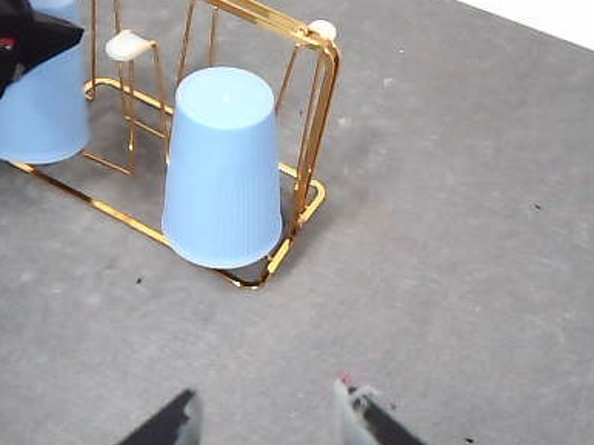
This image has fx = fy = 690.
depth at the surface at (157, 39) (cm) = 66.3
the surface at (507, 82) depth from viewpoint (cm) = 71.2
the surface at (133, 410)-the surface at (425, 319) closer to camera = surface at (133, 410)
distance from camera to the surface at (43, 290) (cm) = 46.1
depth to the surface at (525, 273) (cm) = 54.6
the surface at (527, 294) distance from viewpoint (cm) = 53.2
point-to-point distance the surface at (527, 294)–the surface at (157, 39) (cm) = 40.3
